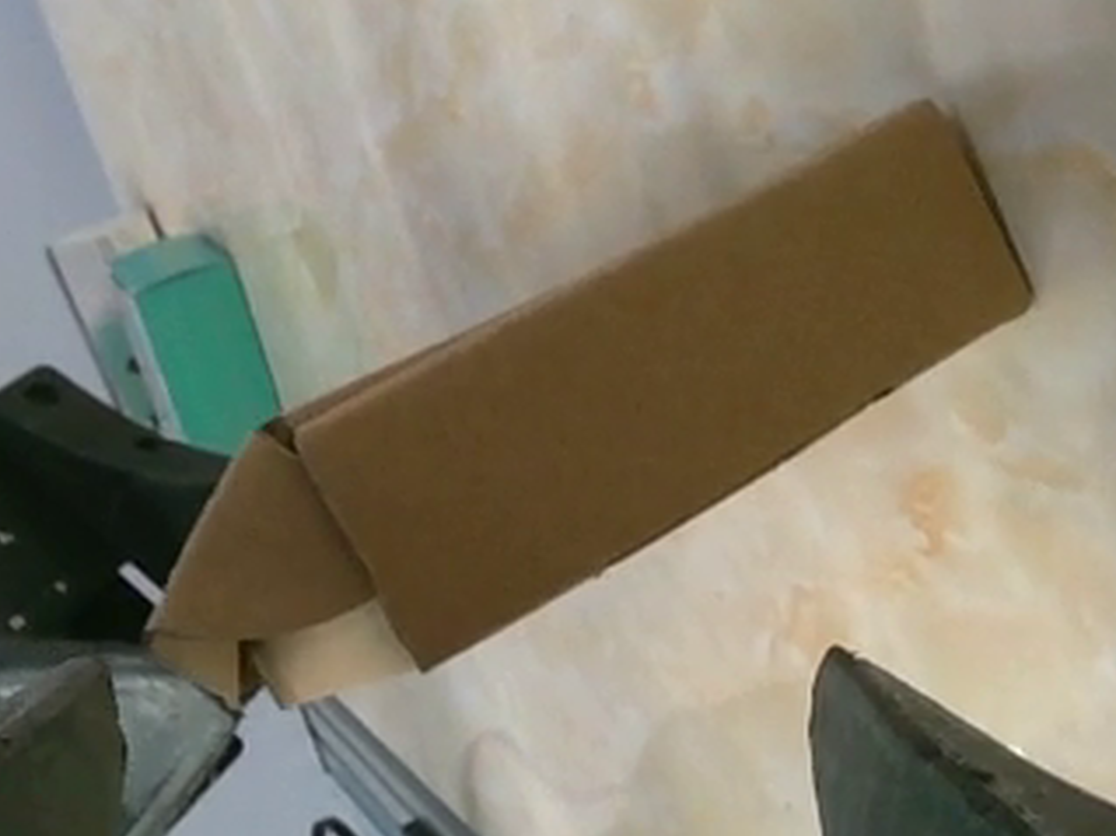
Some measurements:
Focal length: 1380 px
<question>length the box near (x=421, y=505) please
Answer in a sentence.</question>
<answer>The actual length of the box near (x=421, y=505) is close to 10.5cm.</answer>
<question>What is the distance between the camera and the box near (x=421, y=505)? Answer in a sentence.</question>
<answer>From the viewpoint of this photo, the box near (x=421, y=505) is 14.4cm away.</answer>
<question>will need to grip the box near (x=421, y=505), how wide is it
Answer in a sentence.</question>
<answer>The width across the box near (x=421, y=505) works out to 2.9cm.</answer>
